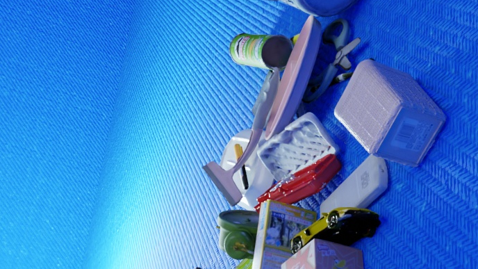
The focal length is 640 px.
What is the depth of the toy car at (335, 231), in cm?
86.4
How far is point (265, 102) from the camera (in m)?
1.279
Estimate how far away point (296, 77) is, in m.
1.096
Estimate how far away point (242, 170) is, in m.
1.220
